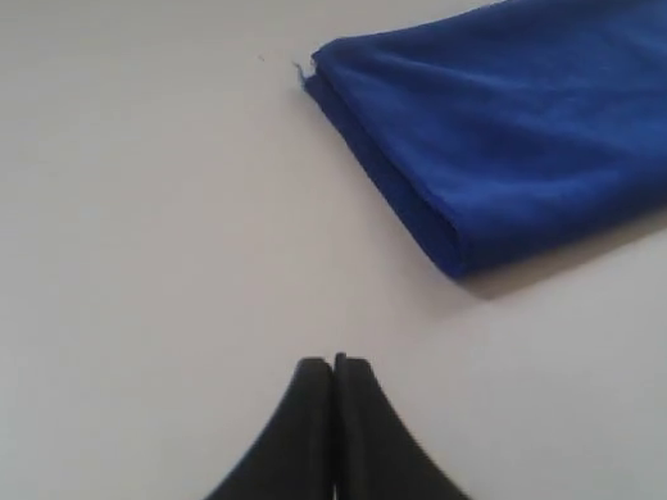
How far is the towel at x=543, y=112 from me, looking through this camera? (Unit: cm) About 32.3 cm.
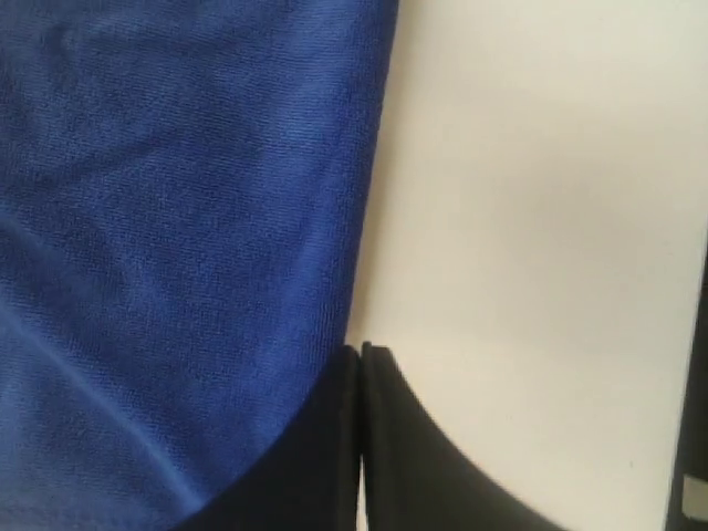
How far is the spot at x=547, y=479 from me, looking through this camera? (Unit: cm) About 19.1 cm.
